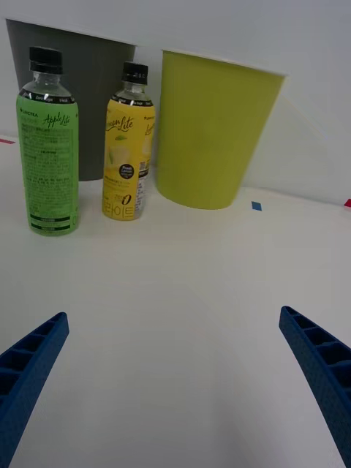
Where along the depth axis is the yellow plastic bottle near <129, 150>, counting from the camera, in cm?
37.4 centimetres.
Tell me the actual length of the yellow plastic bottle near <129, 150>. Answer in cm.
20.6 centimetres.
Hey, how wide's the green plastic bottle near <47, 147>, in cm?
6.2 centimetres.
How far should the jaws open to grab the yellow plastic bottle near <129, 150>, in cm?
6.3 centimetres.
How long is the green plastic bottle near <47, 147>, as best you can tell, in cm?
20.5 centimetres.
